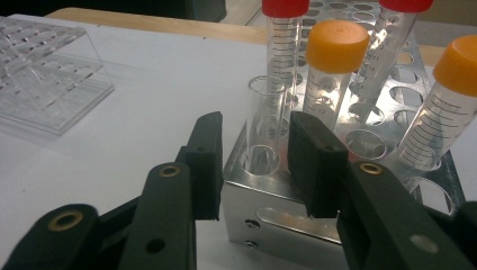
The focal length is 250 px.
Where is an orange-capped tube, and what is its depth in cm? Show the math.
Position in the image: (339, 37)
Opposite edges: (309, 113), (345, 22)
Span in the image = sqrt((345 - 309)^2 + (113 - 22)^2) = 98 px
Physical span ≈ 3.5 cm
Depth = focal length * physical span / span in the image = 250 * 3.5 / 98 = 8.9 cm
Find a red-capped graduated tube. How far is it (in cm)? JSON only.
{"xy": [284, 11], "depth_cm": 10.4}
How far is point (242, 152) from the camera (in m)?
0.12
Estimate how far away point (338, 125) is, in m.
0.13
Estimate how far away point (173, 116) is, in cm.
25.1
